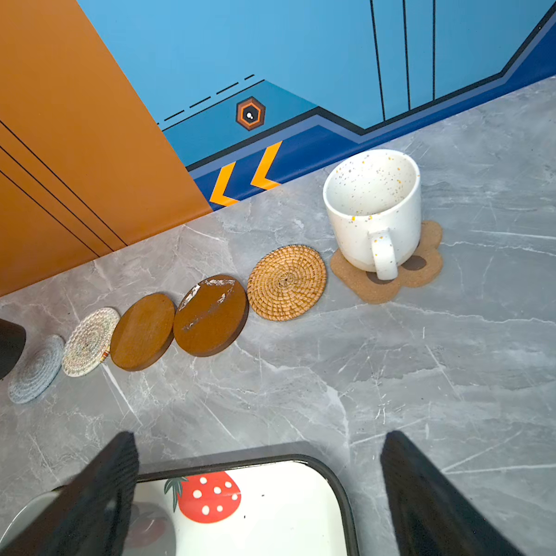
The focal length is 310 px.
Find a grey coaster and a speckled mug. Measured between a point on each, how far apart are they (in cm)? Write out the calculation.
Grey coaster: at (34, 375), depth ≈ 49.0 cm
Speckled mug: at (371, 188), depth ≈ 35.3 cm
Gap in the image plane ≈ 53.8 cm
Depth gap = 49.0 - 35.3 = 13.7 cm
Straight-line distance = √(gap in the image plane² + depth gap²) = √(53.8² + 13.7²) = 55.5 cm
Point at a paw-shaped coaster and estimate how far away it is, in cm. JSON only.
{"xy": [420, 267], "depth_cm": 33.7}
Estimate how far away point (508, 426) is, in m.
0.242
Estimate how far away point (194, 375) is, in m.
0.381
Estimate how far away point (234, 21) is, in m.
0.387
